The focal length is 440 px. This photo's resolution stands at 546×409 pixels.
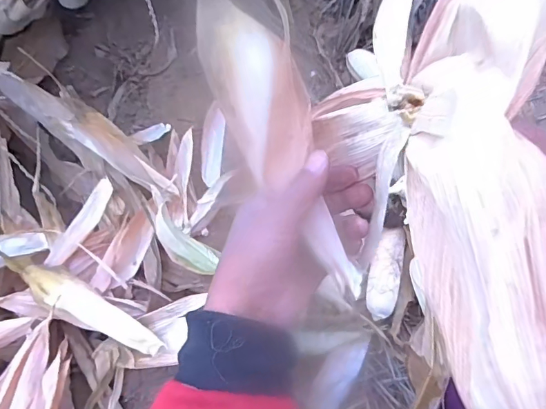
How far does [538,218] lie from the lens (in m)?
0.12

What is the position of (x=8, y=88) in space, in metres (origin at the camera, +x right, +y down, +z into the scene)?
(-0.379, -0.160, 0.676)

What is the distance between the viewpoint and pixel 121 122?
3.271 ft

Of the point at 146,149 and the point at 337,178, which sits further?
the point at 146,149

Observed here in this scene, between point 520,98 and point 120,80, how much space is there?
3.064 ft

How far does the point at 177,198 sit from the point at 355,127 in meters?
0.50

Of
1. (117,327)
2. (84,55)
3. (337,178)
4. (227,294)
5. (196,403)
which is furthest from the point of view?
(84,55)

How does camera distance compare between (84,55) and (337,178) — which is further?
(84,55)

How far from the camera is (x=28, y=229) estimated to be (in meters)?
0.69

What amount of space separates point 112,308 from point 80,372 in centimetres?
14.4

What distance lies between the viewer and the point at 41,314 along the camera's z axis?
622 millimetres

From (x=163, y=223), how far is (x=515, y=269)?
55.6 cm

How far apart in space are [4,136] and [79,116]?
0.664 feet

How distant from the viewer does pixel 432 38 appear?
288 mm

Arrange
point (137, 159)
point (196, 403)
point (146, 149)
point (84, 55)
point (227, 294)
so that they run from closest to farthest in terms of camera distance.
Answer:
point (196, 403) < point (227, 294) < point (137, 159) < point (146, 149) < point (84, 55)

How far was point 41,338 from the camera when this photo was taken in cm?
57.9

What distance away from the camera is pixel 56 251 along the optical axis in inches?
25.82

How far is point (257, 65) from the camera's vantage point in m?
0.28

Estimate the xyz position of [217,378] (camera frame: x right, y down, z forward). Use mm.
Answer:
(-32, 102, 243)

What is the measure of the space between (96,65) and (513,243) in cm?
110.9

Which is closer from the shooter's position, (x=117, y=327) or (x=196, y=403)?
(x=196, y=403)

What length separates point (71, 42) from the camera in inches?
42.72

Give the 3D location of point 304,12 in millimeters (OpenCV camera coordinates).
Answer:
(69, -391, 967)
